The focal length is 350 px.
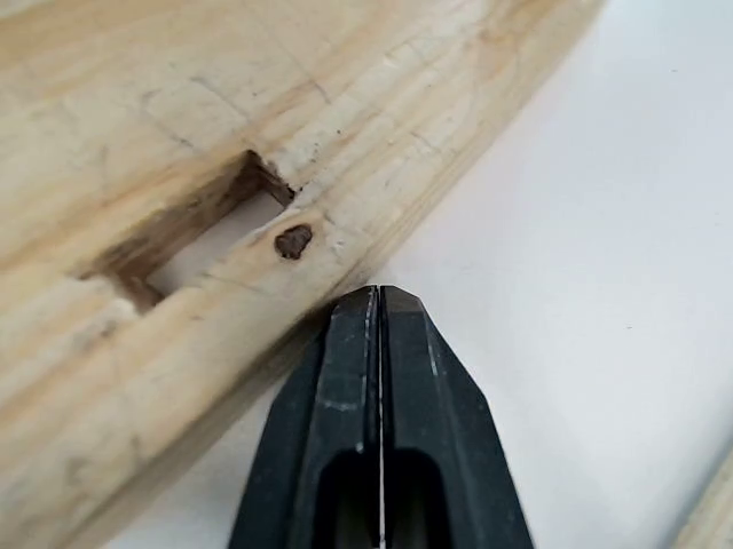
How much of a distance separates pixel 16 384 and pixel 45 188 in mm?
39

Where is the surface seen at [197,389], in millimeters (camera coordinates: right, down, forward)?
(-33, 20, 65)

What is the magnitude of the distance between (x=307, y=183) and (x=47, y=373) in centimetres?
6.2

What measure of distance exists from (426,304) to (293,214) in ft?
0.14

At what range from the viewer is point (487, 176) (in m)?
0.11

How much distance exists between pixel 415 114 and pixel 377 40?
1.02 inches

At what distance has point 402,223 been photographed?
8.9cm

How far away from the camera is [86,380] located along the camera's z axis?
6.3 centimetres

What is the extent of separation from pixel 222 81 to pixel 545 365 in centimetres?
11.0

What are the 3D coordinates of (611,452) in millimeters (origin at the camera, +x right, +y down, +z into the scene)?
(61, 44, 90)

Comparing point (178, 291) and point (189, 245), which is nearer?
point (178, 291)

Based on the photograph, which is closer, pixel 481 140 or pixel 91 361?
pixel 91 361

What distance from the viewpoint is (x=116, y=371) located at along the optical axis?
64mm

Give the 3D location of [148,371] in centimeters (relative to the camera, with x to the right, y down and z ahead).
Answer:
(-4.2, 1.6, 6.5)

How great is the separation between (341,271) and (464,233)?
0.04 metres

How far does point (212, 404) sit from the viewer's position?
66mm

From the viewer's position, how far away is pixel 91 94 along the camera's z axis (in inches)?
3.10

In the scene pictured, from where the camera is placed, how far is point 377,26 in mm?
101

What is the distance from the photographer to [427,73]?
0.10m

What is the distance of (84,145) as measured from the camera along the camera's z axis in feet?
0.24

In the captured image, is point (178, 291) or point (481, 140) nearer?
point (178, 291)
